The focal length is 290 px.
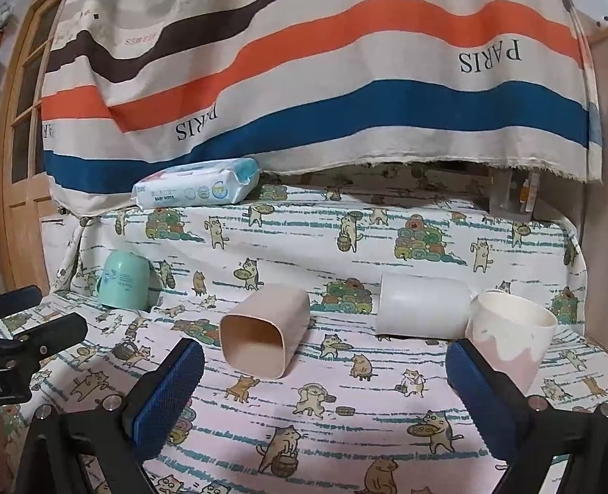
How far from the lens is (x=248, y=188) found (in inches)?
17.85

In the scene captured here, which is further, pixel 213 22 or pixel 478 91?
pixel 213 22

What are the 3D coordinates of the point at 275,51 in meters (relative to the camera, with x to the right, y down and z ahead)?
(-0.050, -0.305, 0.380)

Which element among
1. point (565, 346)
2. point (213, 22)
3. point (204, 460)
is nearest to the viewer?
point (204, 460)

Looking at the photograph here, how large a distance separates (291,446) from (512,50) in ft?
1.618

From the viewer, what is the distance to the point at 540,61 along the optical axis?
0.733ft

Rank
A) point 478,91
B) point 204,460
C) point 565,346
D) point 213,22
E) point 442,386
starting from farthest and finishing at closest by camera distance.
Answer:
point 213,22 → point 478,91 → point 565,346 → point 442,386 → point 204,460

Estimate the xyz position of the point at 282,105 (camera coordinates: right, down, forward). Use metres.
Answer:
(-0.035, -0.216, 0.409)

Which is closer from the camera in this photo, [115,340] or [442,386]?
[442,386]

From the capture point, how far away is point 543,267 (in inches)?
13.46

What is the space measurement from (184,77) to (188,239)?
0.294m

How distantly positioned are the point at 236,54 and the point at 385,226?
38.7 cm

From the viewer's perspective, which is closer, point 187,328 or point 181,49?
point 187,328

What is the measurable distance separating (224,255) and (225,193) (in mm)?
94

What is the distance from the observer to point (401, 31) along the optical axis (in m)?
0.289

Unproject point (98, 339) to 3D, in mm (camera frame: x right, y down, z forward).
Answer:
(-276, 118, 301)

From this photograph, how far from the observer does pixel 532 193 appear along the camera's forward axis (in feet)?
1.053

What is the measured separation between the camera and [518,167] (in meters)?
0.277

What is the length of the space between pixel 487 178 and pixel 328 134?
13.03 inches

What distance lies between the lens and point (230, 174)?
0.399 meters

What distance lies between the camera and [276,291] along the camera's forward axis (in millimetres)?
322

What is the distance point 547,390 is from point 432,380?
13.6cm

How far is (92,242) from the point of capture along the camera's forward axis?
1.483 ft
